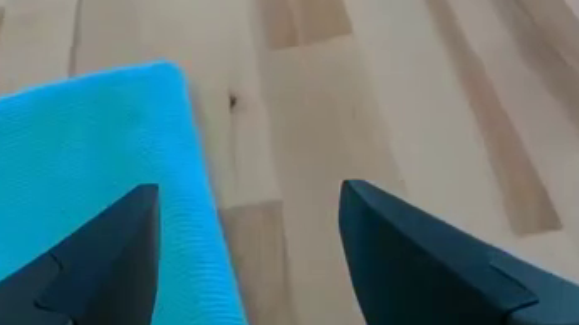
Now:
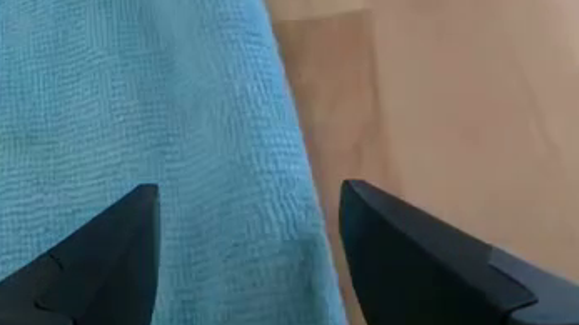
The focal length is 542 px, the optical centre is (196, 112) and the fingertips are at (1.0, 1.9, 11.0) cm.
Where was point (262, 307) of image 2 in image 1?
out of view
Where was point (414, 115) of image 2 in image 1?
[313, 283]
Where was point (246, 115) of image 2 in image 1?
[196, 272]
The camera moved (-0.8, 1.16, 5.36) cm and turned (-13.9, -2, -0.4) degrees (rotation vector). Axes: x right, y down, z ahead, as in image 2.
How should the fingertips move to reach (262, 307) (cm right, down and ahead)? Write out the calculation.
In image 1: out of view, so can't triangulate
Depth ≈ 10.9 cm
Right of the camera = (x − centre x) × depth ÷ focal length = (262 − 196) × 10.9 ÷ 542 = 1.3 cm
Down from the camera = (y − centre y) × depth ÷ focal length = (307 − 112) × 10.9 ÷ 542 = 3.9 cm
From the fingertips = (right, down, depth) − fingertips = (1.3, 3.9, 10.9) − (1.0, 1.9, 11.0) = (0.3, 2.0, -0.1) cm
If I closed now, would that point be between the fingertips? no
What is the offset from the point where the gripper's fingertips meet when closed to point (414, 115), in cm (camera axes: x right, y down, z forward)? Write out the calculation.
In image 1: (313, 283)
Lens distortion: small
Without the rotation = (313, 283) rotated by (13.9, 2, 0.4) degrees = (327, 148)
Shift in x = 327 − 414 = -87 px
Pixels from centre = 327 − 196 = 131 px
Depth = (focal length × move right − pixels from centre × move ahead) ÷ shift = (542 × (-0.8) − 131 × 5.36) ÷ (-87) = (-433.6 − 702.16) ÷ (-87) = -1135.76 ÷ (-87) = 13.1 cm
Right of the camera = (x − centre x) × depth ÷ focal length = (414 − 196) × 13.1 ÷ 542 = 5.3 cm
Down from the camera = (y − centre y) × depth ÷ focal length = (115 − 112) × 13.1 ÷ 542 = 0.1 cm
From the fingertips = (right, down, depth) − fingertips = (5.3, 0.1, 13.1) − (1.0, 1.9, 11.0) = (4.3, -1.8, 2.1) cm
If I closed now, would that point be between the fingertips? no
